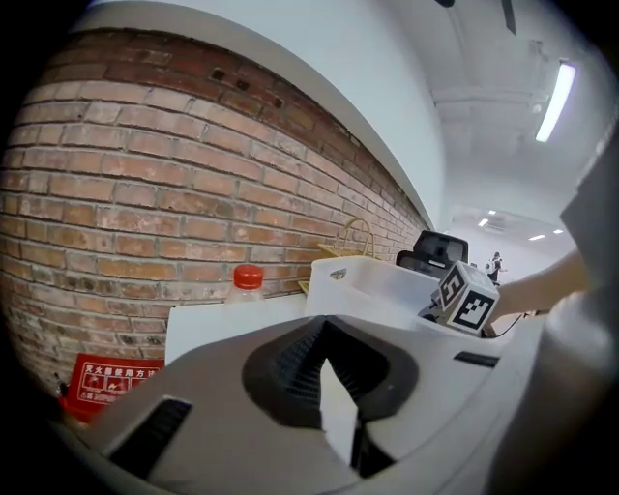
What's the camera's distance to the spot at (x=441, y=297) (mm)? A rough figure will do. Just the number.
181
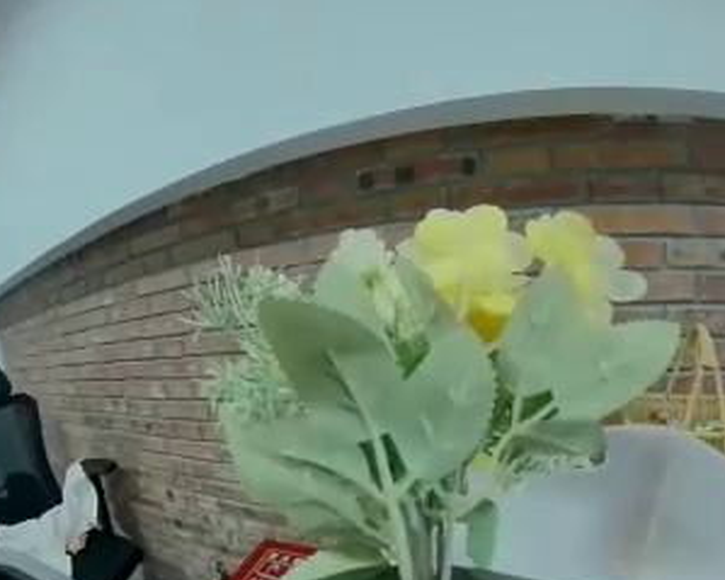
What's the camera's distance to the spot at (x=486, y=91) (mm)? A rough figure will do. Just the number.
480
